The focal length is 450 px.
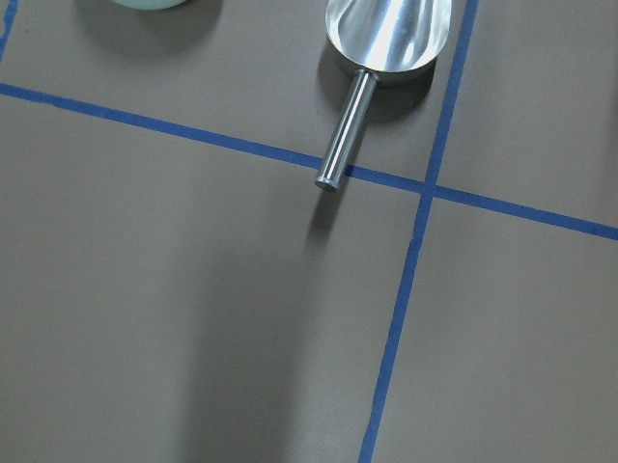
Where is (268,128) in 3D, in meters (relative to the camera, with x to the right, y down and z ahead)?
(-0.035, -0.087, 0.382)

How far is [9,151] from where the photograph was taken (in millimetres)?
391

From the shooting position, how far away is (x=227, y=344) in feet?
1.201

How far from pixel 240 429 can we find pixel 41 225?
242mm

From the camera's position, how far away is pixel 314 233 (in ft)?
1.219

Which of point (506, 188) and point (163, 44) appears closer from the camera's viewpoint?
point (506, 188)

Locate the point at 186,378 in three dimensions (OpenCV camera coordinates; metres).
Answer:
(-0.101, 0.122, 0.365)

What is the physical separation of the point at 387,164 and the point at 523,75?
0.451 feet

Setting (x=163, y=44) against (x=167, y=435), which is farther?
(x=163, y=44)

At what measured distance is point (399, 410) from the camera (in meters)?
0.355

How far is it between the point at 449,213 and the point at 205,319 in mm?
220

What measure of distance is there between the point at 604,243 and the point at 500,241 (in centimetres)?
8.3

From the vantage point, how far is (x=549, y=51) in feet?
1.235

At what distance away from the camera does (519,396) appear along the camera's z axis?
35.2 cm

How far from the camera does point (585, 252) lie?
1.181ft

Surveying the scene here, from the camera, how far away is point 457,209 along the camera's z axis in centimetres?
36.8

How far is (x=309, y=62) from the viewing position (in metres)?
0.386

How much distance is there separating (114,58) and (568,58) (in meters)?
0.391

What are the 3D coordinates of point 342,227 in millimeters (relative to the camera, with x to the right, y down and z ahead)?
(27, -2, 371)

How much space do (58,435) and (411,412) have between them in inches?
11.37
